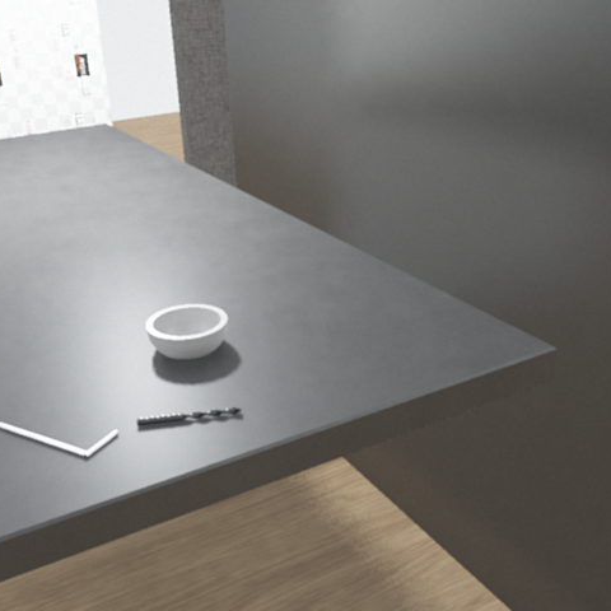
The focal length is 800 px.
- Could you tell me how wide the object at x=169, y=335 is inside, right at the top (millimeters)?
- 55 millimeters
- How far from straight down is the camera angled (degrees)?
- 66 degrees
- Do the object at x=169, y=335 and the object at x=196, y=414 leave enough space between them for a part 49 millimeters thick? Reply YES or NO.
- YES
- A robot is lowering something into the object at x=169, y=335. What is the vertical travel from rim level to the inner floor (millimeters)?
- 19 millimeters
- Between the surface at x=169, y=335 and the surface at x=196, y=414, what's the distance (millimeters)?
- 130 millimeters
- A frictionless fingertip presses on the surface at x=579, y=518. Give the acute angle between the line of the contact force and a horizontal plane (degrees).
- 0 degrees
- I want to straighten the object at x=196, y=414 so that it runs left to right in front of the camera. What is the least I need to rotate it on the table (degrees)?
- 10 degrees
